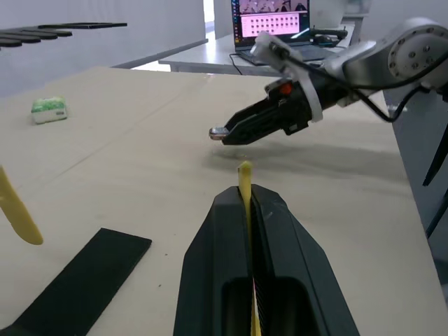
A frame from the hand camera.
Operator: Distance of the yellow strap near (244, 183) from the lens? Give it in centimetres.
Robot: 9.0cm
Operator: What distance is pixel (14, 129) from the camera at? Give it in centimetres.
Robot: 47.0cm
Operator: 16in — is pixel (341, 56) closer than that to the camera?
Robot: Yes
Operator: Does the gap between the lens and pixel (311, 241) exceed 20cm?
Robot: No
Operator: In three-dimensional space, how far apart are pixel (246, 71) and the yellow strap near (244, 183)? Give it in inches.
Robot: 35.3in
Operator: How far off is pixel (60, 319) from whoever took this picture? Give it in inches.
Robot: 7.3in
